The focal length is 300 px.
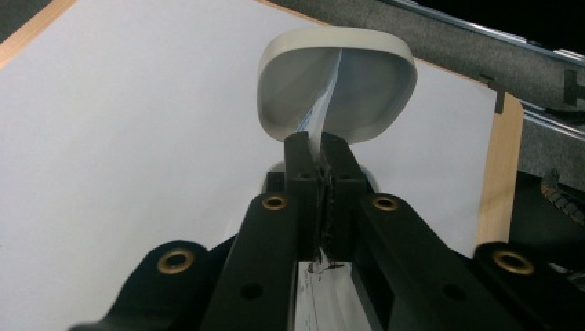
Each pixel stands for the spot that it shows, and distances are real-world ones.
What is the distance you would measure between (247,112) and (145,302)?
0.901ft

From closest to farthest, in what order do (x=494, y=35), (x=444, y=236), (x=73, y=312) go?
(x=73, y=312), (x=444, y=236), (x=494, y=35)

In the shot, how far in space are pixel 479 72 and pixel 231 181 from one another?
1.294m

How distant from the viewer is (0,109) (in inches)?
11.50

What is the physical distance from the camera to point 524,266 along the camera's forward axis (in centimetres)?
6.1

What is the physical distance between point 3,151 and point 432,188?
410 millimetres

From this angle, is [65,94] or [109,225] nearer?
[109,225]

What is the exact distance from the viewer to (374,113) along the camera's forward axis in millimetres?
166

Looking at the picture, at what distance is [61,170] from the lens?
0.894ft

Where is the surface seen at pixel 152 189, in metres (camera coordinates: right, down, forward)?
(-0.128, 0.022, 0.272)

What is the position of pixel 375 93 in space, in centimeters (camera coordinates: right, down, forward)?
(4.2, -3.6, 15.0)

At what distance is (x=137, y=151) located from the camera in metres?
0.286

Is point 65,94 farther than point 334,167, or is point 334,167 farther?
point 65,94

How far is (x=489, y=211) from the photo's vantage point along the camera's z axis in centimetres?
29.7

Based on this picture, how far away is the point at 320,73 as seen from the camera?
5.22 inches

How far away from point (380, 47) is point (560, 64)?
1642mm

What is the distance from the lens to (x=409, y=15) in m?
1.309
